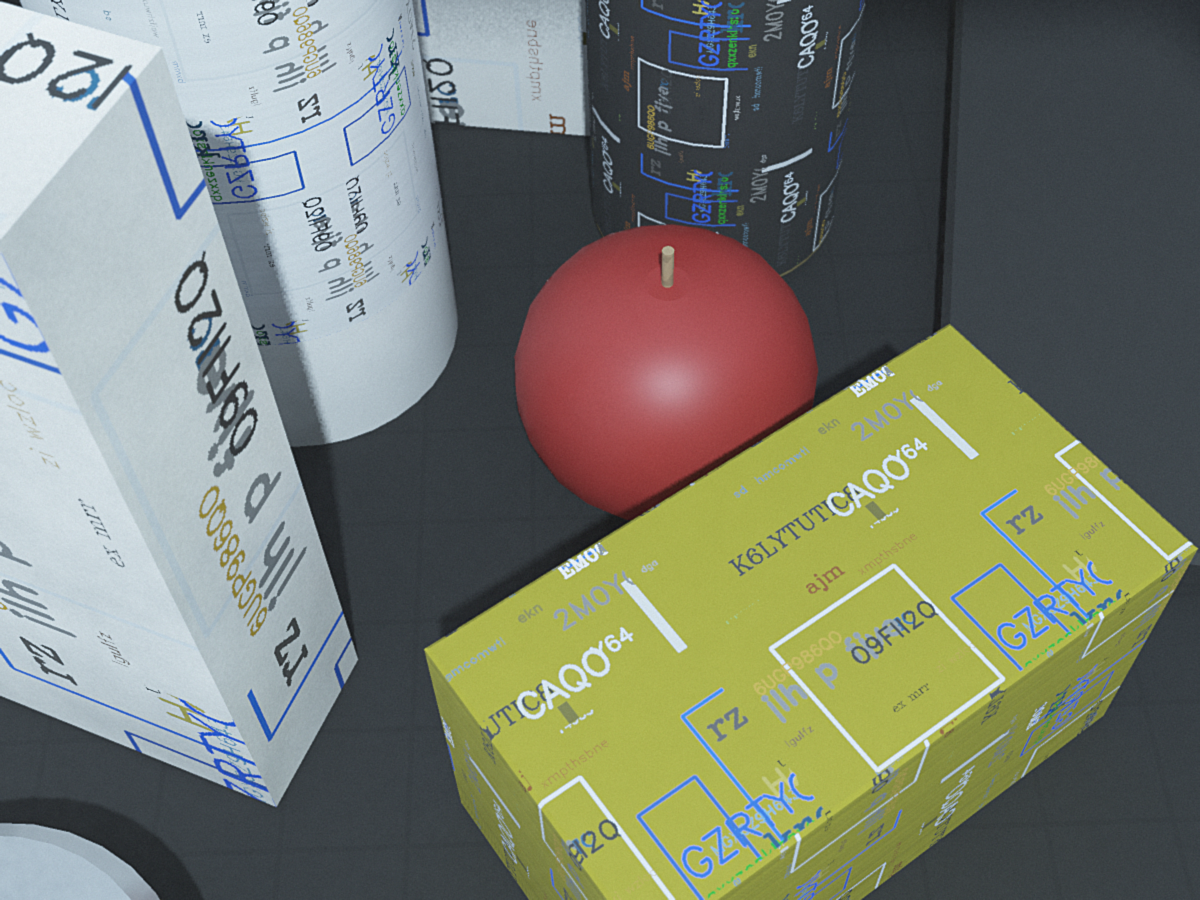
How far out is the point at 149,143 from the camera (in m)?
0.210

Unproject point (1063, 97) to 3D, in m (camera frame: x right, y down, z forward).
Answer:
(0.129, -0.098, 0.434)

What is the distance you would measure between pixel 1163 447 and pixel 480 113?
207 millimetres

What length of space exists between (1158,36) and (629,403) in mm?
226

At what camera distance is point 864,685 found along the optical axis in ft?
0.875

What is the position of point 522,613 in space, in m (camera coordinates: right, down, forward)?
(-0.014, 0.029, 0.276)

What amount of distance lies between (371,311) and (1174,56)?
0.246 m

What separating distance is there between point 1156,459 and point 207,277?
23.0 centimetres

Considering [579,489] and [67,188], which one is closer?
[67,188]

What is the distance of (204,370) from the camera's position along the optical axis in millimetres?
244

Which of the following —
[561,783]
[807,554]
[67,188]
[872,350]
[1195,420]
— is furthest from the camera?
[872,350]

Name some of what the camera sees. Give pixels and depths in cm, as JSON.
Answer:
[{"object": "box", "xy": [809, 649], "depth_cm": 27.1}]

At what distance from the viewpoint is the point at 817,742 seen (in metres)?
0.261

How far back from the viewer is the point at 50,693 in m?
0.330

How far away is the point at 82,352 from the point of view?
211 mm

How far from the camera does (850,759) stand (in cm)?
25.9

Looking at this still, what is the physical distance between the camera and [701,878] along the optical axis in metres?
0.248

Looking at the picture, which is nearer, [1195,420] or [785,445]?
[785,445]
